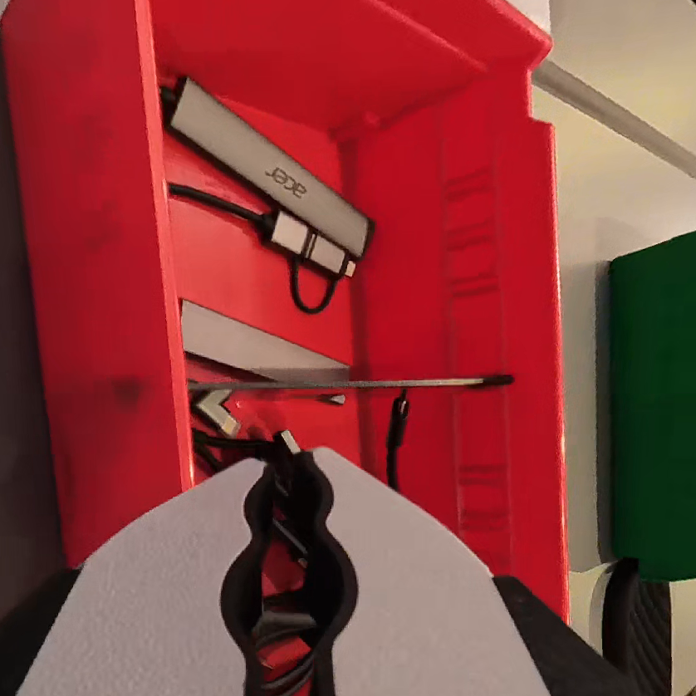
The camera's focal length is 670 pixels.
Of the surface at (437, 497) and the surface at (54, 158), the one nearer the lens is the surface at (54, 158).
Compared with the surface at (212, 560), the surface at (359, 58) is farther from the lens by 226 millimetres.
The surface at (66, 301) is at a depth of 219 millimetres.
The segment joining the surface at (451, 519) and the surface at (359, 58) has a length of 211 millimetres.
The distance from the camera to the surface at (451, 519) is 336 millimetres.
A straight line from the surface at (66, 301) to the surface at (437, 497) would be 206 millimetres long.
